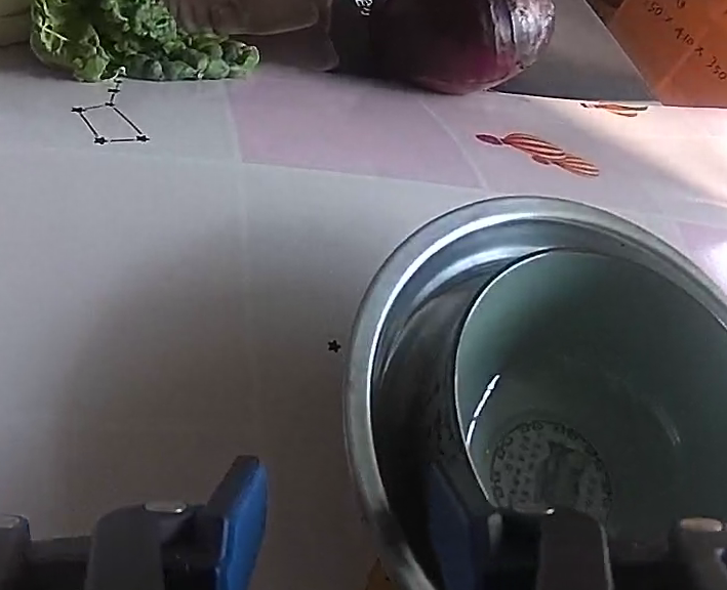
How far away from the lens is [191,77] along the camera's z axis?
31.8 centimetres

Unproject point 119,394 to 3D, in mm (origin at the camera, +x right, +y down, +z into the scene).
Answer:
(-70, 29, 212)

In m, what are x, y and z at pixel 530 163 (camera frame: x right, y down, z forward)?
(0.075, -0.059, 0.335)

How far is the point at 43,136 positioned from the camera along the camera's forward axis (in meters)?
0.253

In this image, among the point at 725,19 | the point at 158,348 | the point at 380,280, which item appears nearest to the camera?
the point at 380,280

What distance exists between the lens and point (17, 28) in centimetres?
30.1

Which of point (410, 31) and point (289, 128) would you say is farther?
point (410, 31)

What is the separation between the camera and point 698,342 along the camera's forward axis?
223 mm

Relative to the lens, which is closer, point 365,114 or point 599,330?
point 599,330

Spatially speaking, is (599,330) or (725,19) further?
(725,19)

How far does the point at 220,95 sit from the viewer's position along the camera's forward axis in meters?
0.304

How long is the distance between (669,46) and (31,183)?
34.61 inches

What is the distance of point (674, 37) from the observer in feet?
2.916

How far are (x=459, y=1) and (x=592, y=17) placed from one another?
220 mm

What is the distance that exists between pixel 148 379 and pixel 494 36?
256mm

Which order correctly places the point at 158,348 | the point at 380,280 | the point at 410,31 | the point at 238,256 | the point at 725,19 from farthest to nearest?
the point at 725,19
the point at 410,31
the point at 238,256
the point at 158,348
the point at 380,280

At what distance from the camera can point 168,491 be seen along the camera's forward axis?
0.201 meters

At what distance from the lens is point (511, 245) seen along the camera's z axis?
0.223 meters

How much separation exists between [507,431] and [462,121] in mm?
175

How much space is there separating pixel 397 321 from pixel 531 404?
0.060 meters

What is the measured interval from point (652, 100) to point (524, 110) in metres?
0.147

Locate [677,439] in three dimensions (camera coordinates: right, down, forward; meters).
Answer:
(0.101, 0.047, 0.230)

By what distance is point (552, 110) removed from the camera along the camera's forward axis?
39.6 centimetres
